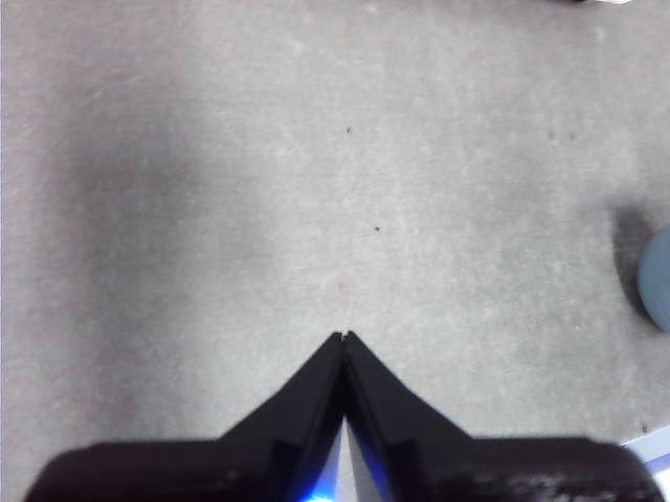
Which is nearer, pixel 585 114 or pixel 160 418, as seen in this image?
pixel 160 418

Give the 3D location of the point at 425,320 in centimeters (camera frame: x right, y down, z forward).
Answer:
(5.7, 4.8, 32.8)

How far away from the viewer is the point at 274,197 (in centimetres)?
30.4

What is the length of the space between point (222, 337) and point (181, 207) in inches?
3.15

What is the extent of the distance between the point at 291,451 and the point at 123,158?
0.826 ft

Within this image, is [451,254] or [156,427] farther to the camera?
[451,254]

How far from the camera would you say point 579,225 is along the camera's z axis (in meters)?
0.405

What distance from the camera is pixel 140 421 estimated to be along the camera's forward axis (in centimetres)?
25.0

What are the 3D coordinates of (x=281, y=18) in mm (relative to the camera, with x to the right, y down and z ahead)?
(-43, -163, 334)

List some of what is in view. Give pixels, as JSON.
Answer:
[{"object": "bowl", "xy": [657, 276]}]

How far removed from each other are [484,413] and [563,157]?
23.1 centimetres

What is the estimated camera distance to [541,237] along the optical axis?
38.5cm

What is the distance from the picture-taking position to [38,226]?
25.1 cm

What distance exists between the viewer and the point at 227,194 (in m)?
0.293

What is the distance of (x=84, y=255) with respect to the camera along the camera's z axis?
0.840 feet

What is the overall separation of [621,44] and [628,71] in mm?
30

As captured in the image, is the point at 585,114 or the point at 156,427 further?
the point at 585,114

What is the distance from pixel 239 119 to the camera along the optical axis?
0.307 metres
